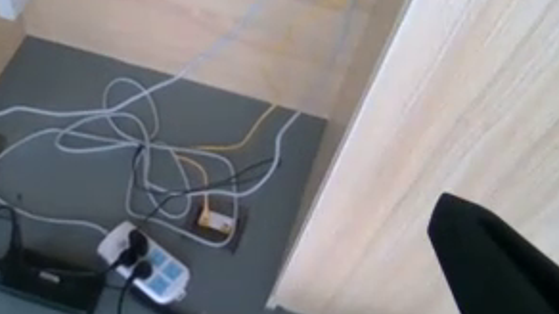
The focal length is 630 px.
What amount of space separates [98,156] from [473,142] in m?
0.744

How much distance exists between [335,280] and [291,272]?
0.214 feet

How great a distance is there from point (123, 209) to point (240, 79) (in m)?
0.354

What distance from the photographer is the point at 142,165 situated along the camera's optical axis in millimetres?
1211

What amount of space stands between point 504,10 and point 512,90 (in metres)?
0.089

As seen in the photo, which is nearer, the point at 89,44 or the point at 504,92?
the point at 504,92

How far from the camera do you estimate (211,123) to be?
4.227 feet

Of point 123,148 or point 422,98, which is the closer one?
point 422,98

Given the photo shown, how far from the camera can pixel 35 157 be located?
3.898 feet

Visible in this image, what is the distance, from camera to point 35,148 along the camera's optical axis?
47.17 inches

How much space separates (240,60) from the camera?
4.172 feet

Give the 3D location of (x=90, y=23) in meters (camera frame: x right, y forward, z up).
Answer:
(-0.383, 1.290, 0.272)

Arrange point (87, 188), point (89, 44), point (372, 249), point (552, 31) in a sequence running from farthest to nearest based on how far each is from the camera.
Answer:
point (89, 44)
point (87, 188)
point (372, 249)
point (552, 31)

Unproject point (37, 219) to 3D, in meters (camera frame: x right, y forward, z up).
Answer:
(-0.444, 1.121, -0.110)

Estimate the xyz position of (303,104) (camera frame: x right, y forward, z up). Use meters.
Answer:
(0.039, 1.322, 0.102)

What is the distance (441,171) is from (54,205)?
0.717 metres

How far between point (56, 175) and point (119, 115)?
178 millimetres

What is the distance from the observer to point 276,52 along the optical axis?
124.1cm

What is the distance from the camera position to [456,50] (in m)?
0.608

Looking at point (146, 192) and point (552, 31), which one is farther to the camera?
point (146, 192)

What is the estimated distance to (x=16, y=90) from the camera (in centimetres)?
125.9

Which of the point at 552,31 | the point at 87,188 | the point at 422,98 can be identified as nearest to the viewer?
the point at 552,31

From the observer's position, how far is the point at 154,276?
109.1 centimetres
